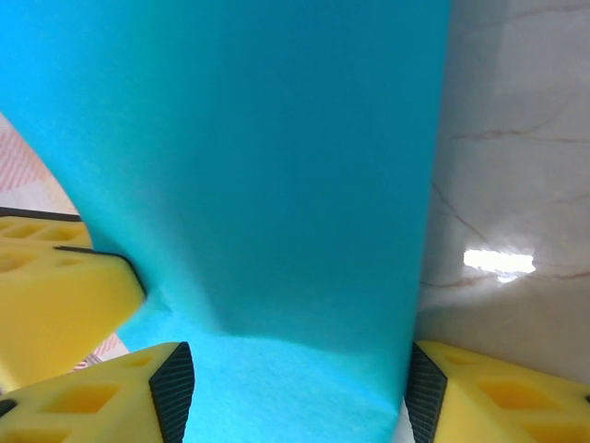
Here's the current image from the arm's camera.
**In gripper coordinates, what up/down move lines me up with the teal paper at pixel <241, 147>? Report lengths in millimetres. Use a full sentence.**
The up/down offset of the teal paper at pixel <241, 147> from the tool axis, in gripper coordinates, is 53 millimetres up.

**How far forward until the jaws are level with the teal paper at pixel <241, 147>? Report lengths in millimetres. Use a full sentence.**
For the fingertips to be even with the teal paper at pixel <241, 147>, the arm must advance 8 millimetres.

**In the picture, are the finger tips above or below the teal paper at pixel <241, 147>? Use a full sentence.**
In the picture, the finger tips are below the teal paper at pixel <241, 147>.

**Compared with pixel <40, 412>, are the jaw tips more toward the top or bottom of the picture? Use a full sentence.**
The jaw tips are closer to the top edge than pixel <40, 412>.

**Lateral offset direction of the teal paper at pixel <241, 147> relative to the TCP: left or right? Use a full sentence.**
Relative to the gripper, the teal paper at pixel <241, 147> is on the left.

